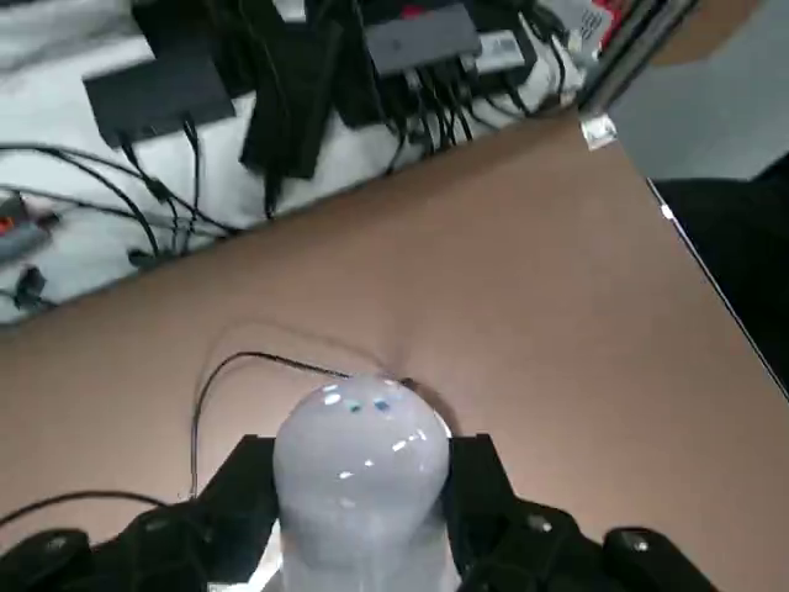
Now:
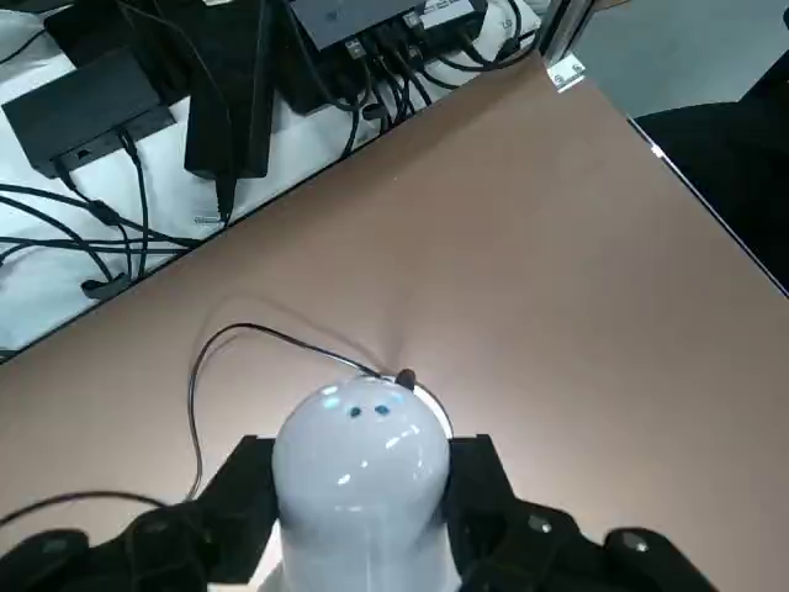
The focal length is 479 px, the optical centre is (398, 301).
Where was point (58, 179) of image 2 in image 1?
[121, 150]
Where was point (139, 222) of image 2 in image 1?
[190, 203]
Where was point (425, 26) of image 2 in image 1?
[478, 68]
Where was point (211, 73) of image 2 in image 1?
[279, 80]
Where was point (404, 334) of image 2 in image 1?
[416, 345]
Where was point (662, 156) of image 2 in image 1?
[671, 217]
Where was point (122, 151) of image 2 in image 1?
[183, 133]
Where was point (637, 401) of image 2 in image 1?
[618, 441]
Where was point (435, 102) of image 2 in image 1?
[476, 139]
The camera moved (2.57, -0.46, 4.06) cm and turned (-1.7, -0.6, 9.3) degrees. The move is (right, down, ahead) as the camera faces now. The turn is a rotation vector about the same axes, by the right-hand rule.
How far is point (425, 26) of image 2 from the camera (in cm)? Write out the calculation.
In image 1: (478, 68)
Lens distortion: small
Without the rotation = (478, 68) rotated by (1.7, 0.6, -9.3) degrees = (444, 39)
Shift in x = 444 - 425 = 19 px
Pixels from centre = 444 - 398 = 46 px
Depth = (focal length × move right - pixels from centre × move ahead) / shift = (479 × 2.57 - 46 × 4.06) / 19 = (1231.03 - 186.76) / 19 = 1044.27 / 19 = 55.0 cm
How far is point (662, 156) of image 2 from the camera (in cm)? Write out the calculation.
In image 1: (671, 217)
Lens distortion: small
Without the rotation = (671, 217) rotated by (1.7, 0.6, -9.3) degrees = (661, 158)
Shift in y = 158 - 156 = 2 px, too small to triangulate
Depth by eye ≈ 58.2 cm
